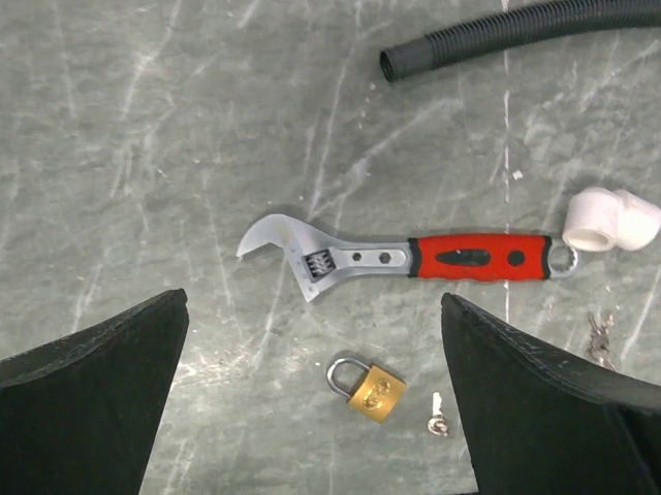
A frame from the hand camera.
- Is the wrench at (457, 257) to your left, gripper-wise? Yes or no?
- no
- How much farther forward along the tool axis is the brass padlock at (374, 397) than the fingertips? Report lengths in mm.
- Approximately 45 mm.
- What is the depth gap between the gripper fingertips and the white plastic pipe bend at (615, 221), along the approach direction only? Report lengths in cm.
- It's 13.0 cm.
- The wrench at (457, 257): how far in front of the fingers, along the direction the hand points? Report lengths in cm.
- It's 12.0 cm.
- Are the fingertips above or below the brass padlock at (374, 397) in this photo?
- The fingertips appear above the brass padlock at (374, 397) in the photo.
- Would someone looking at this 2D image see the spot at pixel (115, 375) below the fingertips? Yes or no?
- Yes.
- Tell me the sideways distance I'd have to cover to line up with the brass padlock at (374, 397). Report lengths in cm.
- 3.9 cm to the right.
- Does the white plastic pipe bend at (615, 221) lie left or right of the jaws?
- Pretty sure it's right.
